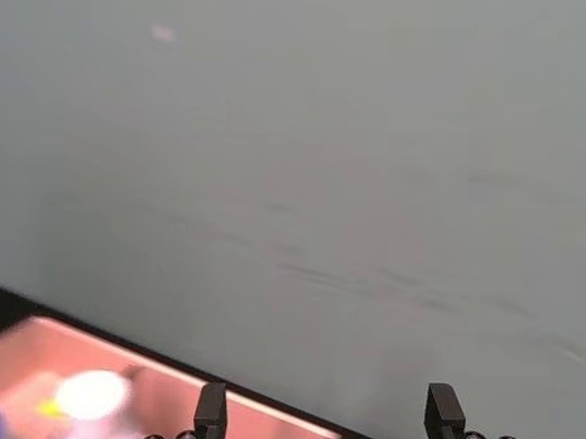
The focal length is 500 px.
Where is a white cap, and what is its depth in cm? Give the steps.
Location: (95, 399)
Endpoints: (84, 372), (112, 433)
Span in pixels = sqrt((112 - 84)^2 + (433 - 372)^2) = 67 px
Physical span ≈ 3.9 cm
Depth = focal length * physical span / span in pixels = 500 * 3.9 / 67 = 29.1 cm
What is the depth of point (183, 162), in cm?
49.9
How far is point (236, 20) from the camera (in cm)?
42.4
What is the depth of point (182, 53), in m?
0.457
